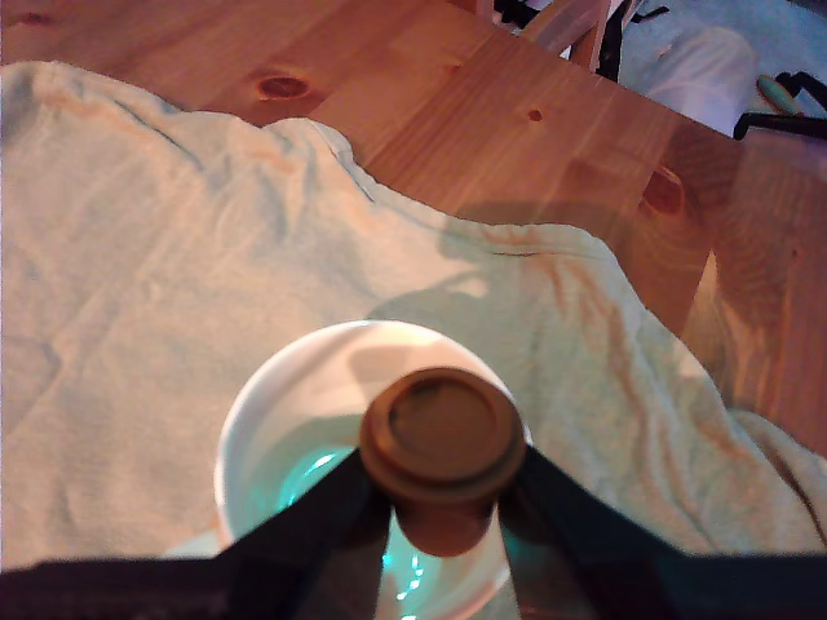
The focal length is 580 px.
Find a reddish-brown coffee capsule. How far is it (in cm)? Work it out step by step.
Location: (441, 439)
Edge pixels: (403, 377), (489, 520)
Size in pixels = sqrt((489 - 403)^2 + (520 - 377)^2) = 167 px
Physical size ≈ 2.9 cm
Distance from the camera = focal length * physical size / size in pixels = 580 * 2.9 / 167 = 10.1 cm
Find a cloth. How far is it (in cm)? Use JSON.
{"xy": [178, 244], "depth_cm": 25.9}
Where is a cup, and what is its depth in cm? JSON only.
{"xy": [291, 426], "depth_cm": 17.2}
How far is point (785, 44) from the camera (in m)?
2.097
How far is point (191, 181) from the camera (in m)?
0.274
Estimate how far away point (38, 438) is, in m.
0.207
